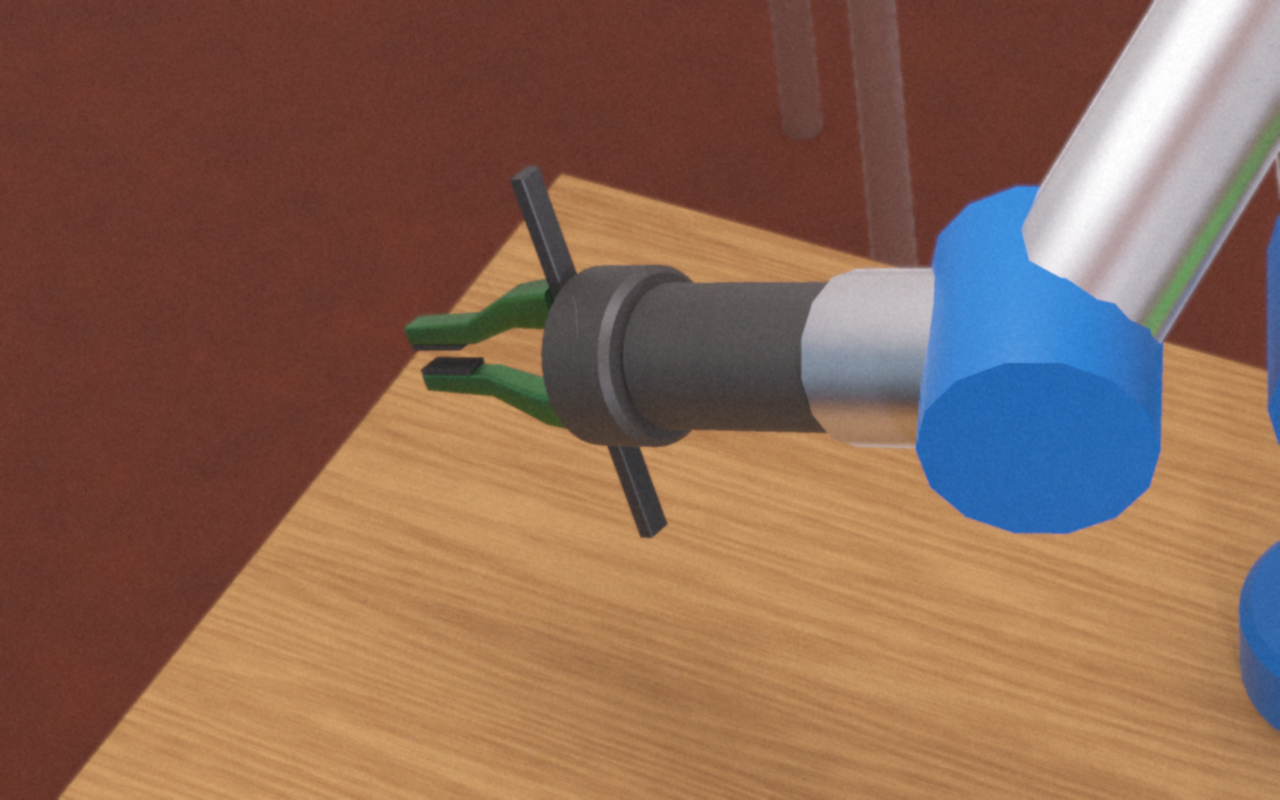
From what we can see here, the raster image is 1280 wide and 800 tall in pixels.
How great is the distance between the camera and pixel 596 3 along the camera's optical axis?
129.40 inches

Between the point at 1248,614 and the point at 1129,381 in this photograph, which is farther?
the point at 1248,614

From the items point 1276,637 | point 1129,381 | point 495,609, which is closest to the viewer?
point 1129,381

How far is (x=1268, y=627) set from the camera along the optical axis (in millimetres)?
1477

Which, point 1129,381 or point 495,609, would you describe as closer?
point 1129,381

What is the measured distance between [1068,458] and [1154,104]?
0.10m

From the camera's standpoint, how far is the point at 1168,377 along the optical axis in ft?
5.32

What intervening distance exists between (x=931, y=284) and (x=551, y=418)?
177 mm

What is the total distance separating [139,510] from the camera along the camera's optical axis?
9.636 ft

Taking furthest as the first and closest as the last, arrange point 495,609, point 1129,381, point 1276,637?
point 495,609, point 1276,637, point 1129,381

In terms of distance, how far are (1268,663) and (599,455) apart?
0.28 meters

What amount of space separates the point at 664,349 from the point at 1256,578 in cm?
26.5

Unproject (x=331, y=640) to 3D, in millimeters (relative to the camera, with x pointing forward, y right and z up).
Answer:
(1569, -112, -87)

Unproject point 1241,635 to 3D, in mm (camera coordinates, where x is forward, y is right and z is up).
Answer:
(1487, 206, -81)

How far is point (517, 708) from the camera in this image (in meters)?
1.53

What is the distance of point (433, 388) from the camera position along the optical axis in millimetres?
1445

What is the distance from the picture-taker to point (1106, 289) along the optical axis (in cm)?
125.0

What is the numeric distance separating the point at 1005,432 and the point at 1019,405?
1.2cm

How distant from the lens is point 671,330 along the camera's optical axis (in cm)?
134.5

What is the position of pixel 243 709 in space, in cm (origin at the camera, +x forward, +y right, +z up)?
(154.9, -14.2, -11.1)

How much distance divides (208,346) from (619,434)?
5.607 ft

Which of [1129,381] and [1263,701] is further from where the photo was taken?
[1263,701]

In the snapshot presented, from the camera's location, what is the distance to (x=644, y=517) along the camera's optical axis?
1.41m
